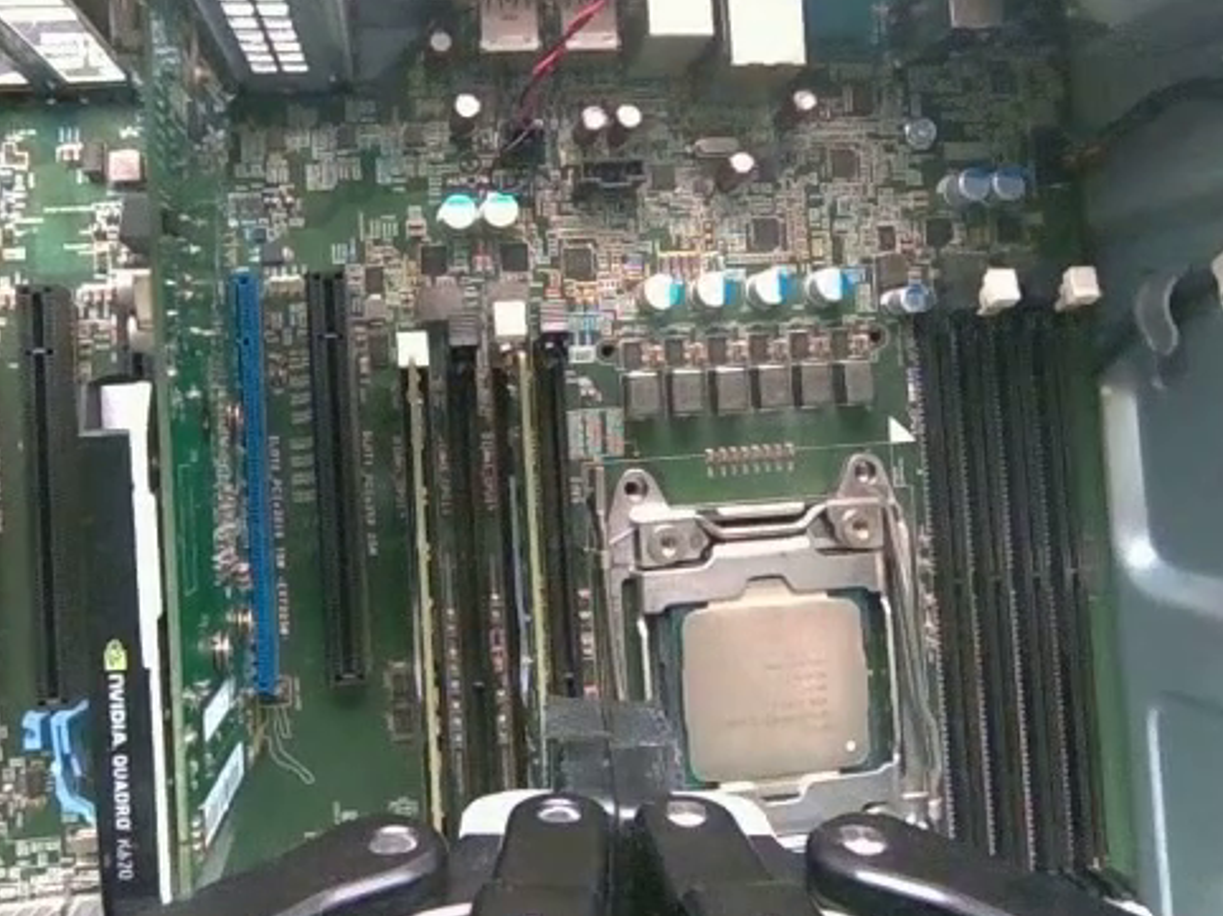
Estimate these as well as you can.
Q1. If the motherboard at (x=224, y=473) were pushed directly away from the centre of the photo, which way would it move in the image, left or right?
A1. Left

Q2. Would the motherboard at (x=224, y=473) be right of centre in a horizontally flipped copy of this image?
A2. Yes

